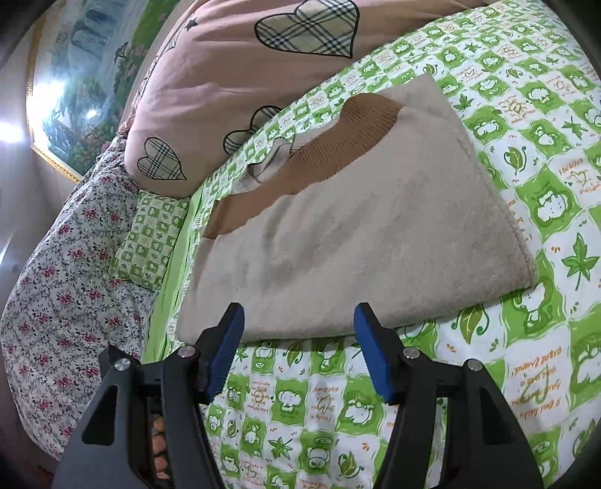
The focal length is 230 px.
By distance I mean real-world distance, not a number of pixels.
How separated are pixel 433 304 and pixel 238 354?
23.1cm

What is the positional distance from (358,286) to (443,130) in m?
0.148

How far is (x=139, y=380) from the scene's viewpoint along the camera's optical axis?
0.061 metres

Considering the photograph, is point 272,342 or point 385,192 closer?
point 385,192

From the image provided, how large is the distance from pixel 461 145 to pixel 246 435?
341mm

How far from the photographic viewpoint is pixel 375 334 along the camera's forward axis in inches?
3.50

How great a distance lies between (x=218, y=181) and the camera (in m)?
0.602

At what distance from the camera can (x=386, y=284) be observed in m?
0.145

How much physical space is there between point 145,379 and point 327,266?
160 mm

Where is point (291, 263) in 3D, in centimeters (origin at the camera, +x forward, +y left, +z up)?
(22.8, 0.7, -1.5)

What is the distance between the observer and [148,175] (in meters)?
0.672

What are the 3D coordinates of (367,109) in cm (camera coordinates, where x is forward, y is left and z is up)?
(23.4, -8.3, 16.6)

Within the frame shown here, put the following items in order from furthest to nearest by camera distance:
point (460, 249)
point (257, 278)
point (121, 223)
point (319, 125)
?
1. point (121, 223)
2. point (319, 125)
3. point (257, 278)
4. point (460, 249)

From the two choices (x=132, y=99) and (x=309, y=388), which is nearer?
(x=309, y=388)

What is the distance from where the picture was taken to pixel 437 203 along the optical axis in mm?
133

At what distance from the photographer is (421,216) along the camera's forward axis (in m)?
0.141

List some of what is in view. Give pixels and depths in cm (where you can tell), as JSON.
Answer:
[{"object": "bed sheet", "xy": [545, 196]}, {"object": "quilt", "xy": [225, 75], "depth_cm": 38.8}, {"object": "tan-brown ribbed band", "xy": [338, 139]}, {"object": "folded garment", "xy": [357, 233], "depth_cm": 18.4}, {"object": "floral fabric", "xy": [56, 286]}]

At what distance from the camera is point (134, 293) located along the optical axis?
0.651 m
